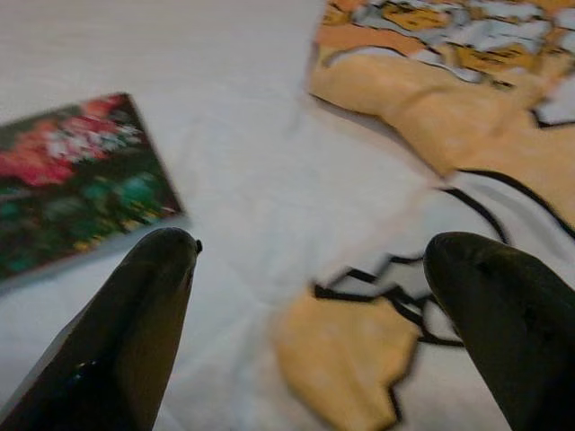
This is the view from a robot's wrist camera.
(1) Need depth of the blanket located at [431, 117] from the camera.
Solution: It's roughly 30.6 centimeters from the lens.
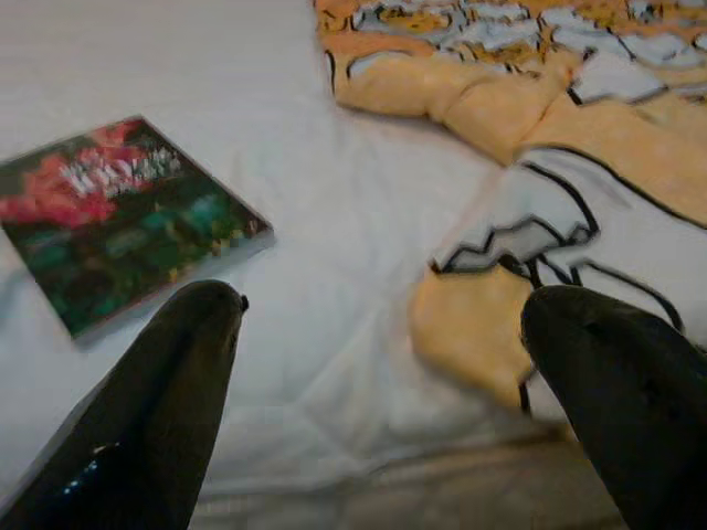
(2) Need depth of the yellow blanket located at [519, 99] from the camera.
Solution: It's roughly 38.9 centimeters from the lens.
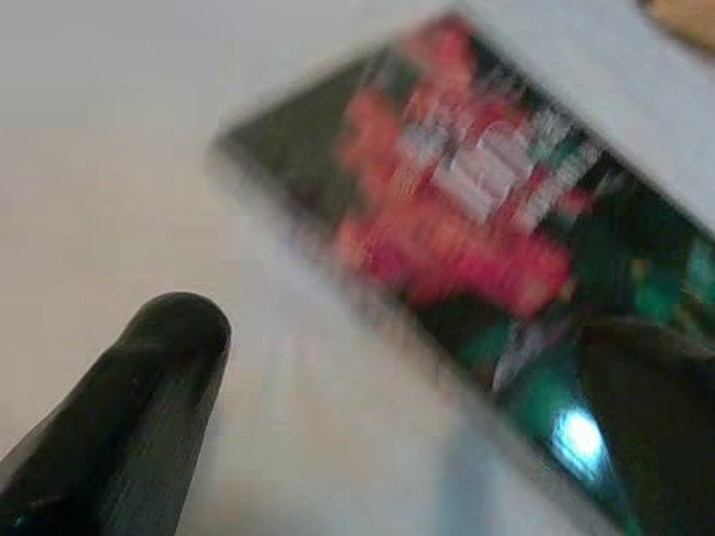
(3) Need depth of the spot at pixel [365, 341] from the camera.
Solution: It's roughly 16.7 centimeters from the lens.
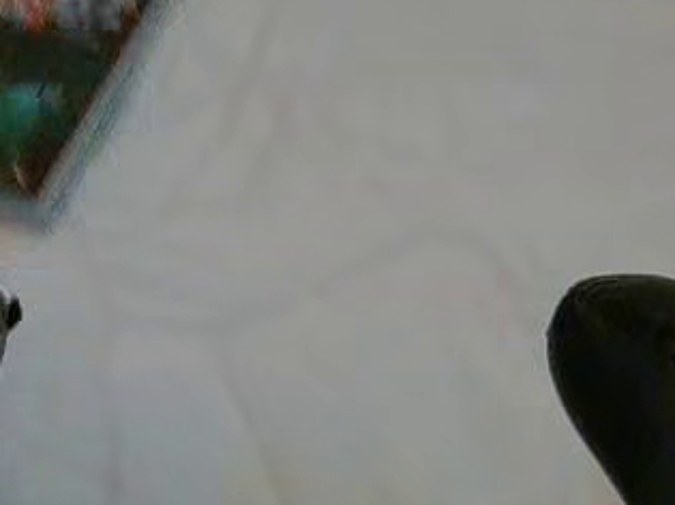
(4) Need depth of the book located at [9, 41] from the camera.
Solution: It's roughly 35.5 centimeters from the lens.
